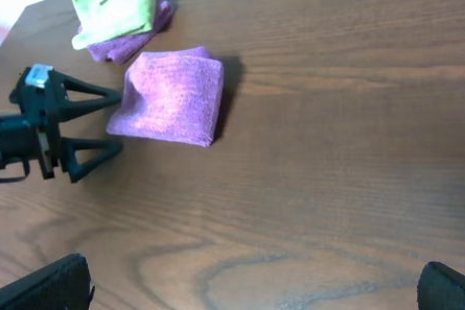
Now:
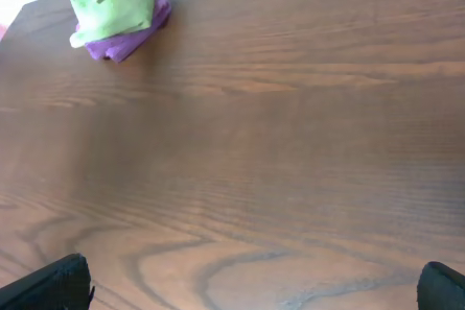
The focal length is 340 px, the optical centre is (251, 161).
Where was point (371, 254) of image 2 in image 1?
[372, 257]
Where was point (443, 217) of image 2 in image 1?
[444, 221]
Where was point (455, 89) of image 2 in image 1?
[455, 93]
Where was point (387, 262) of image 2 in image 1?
[387, 265]
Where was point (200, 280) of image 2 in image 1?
[200, 282]
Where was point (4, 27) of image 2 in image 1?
[6, 29]
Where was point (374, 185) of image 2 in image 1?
[375, 188]
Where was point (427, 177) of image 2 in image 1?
[428, 181]
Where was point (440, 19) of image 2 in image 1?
[441, 23]
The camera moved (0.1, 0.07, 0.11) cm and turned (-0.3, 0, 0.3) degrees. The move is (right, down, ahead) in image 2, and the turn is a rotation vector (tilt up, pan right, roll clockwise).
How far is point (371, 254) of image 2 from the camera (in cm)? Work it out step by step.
In image 1: (372, 257)
Lens distortion: small
Corrected for the turn = (372, 257) rotated by (0.3, 0, -0.3) degrees = (372, 254)
Parallax in x = 372 − 371 = 1 px, too small to triangulate
Depth by eye ≈ 27.6 cm
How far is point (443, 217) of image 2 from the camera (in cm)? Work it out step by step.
In image 1: (444, 221)
Lens distortion: small
Corrected for the turn = (444, 221) rotated by (0.3, 0, -0.3) degrees = (444, 218)
Parallax in x = 444 − 443 = 1 px, too small to triangulate
Depth by eye ≈ 26.4 cm
